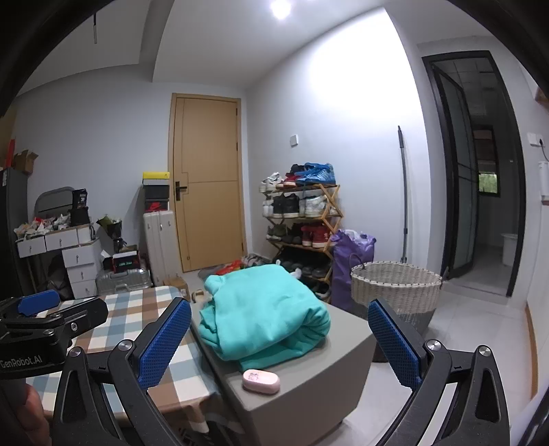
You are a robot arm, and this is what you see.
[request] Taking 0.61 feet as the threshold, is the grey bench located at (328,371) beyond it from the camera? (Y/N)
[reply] Y
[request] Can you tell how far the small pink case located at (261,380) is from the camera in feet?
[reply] 1.0 feet
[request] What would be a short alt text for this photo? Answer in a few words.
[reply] Gripper view of a cluttered white-walled room
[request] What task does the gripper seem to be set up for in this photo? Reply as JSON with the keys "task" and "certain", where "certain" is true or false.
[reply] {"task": "handling items on the grey surface, possibly putting laundry in the basket", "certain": false}
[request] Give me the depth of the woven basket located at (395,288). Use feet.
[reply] 2.7 feet
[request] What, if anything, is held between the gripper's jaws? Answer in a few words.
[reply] Nothing; the jaws are empty
